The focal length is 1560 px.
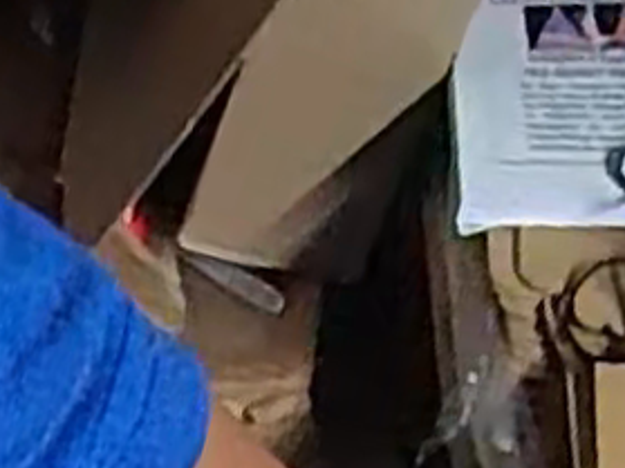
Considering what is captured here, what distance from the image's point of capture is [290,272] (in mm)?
607

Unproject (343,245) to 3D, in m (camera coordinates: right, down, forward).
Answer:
(0.012, 0.004, 0.588)

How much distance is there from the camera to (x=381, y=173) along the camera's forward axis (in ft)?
1.836

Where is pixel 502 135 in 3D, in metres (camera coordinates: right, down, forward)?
(0.064, -0.033, 0.521)

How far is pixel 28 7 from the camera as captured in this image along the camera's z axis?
0.652 m

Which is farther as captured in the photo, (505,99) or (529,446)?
(505,99)

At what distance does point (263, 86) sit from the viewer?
0.806 m

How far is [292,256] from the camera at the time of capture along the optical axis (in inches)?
23.78

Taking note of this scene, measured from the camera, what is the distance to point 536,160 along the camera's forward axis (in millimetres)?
512

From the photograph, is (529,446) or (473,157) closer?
(529,446)

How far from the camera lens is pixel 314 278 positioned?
60.0 centimetres

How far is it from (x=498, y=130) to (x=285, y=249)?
4.62 inches

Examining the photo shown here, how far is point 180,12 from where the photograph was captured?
2.110 ft

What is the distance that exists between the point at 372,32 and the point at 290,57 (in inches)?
2.41

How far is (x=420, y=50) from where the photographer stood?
723mm

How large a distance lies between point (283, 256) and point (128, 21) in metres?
0.121

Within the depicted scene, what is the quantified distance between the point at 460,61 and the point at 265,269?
0.394 feet

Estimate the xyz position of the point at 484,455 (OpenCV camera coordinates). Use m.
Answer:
(0.050, 0.064, 0.448)
